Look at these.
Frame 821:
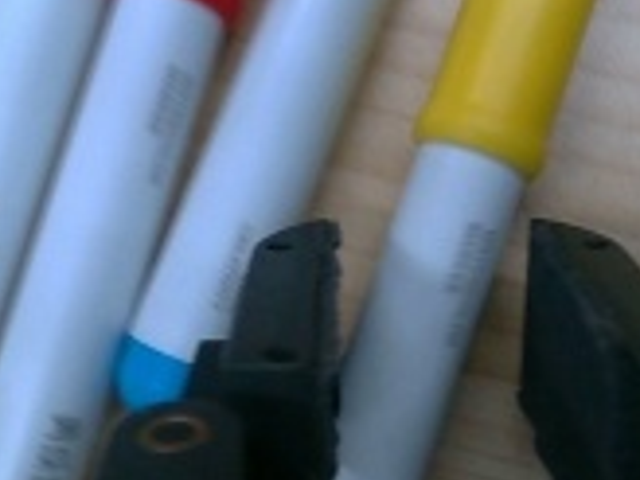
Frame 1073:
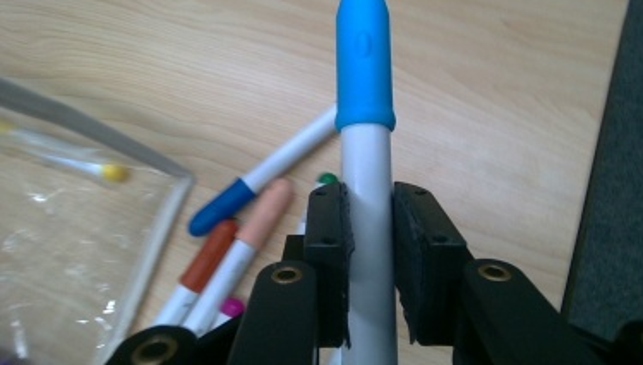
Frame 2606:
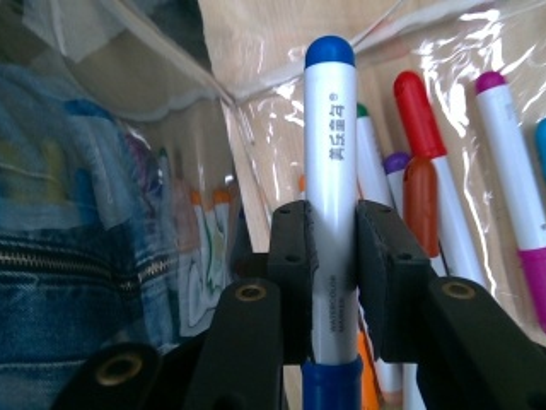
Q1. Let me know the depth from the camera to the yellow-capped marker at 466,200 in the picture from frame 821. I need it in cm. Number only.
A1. 10.3

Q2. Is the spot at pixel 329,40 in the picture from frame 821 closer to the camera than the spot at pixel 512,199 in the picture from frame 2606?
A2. Yes.

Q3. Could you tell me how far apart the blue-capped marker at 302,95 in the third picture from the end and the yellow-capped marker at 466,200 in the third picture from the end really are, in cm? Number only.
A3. 2.5

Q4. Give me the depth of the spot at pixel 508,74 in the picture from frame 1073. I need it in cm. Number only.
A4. 25.8

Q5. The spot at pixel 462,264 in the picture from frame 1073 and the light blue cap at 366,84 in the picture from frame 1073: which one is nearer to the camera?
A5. spot at pixel 462,264 in the picture from frame 1073

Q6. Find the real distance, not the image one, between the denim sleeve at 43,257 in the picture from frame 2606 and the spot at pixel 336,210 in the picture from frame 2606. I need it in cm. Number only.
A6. 17.8

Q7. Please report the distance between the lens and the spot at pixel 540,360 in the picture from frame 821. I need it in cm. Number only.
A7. 9.0

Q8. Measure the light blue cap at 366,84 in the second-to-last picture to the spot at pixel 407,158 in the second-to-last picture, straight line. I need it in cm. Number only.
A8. 14.2

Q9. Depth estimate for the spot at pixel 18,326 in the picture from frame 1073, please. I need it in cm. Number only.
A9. 24.3

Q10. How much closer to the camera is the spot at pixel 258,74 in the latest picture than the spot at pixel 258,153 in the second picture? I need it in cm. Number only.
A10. 4.7

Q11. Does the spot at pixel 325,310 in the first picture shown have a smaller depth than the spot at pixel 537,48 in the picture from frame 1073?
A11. Yes.

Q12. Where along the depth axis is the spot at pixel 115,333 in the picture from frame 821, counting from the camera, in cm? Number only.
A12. 10.9

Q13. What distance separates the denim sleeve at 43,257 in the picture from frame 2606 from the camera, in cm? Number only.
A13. 20.4

